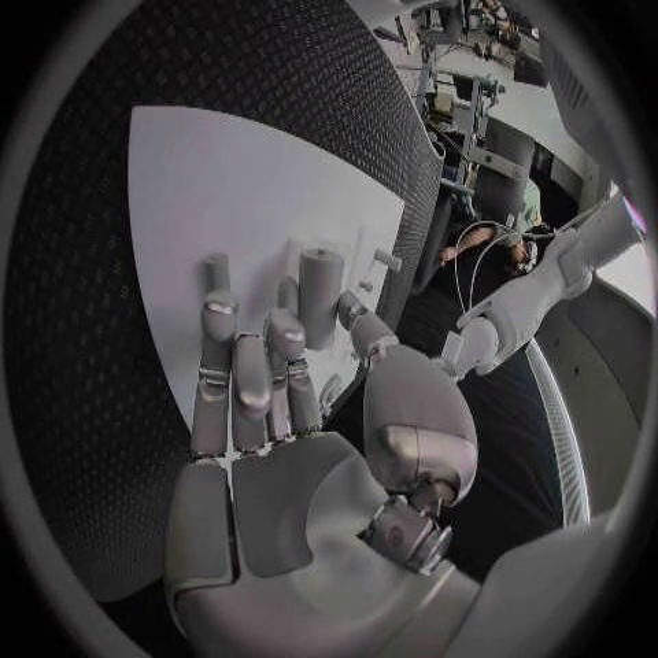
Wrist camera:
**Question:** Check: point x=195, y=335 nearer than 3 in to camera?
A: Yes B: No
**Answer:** B

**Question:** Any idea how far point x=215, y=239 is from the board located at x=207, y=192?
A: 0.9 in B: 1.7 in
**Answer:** A

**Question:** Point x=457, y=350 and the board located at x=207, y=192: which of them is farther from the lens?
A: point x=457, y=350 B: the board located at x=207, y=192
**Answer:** A

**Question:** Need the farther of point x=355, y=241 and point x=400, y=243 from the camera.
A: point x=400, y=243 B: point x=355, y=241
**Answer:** A

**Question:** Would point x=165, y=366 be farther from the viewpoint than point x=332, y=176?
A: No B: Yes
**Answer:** A

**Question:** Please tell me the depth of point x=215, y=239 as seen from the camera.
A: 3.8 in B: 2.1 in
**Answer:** A

